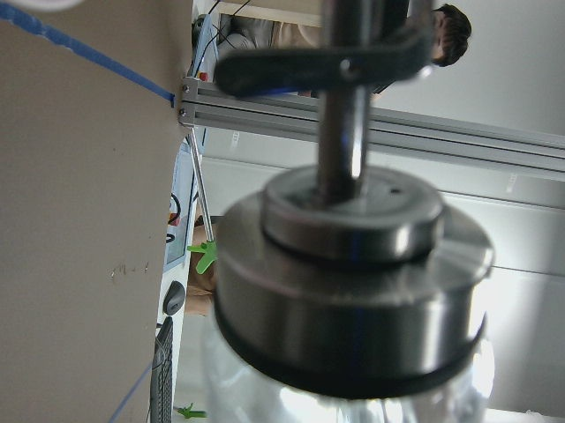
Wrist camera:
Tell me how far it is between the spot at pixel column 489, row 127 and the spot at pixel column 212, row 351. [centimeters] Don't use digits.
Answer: fifty-three centimetres
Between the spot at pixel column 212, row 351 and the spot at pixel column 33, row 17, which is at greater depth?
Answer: the spot at pixel column 33, row 17
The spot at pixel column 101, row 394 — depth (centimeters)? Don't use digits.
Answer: forty-five centimetres
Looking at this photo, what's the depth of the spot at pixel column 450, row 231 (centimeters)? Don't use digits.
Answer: eighteen centimetres
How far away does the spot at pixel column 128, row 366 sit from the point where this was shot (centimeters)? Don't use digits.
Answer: fifty-three centimetres
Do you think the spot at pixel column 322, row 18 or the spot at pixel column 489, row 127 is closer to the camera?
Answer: the spot at pixel column 322, row 18
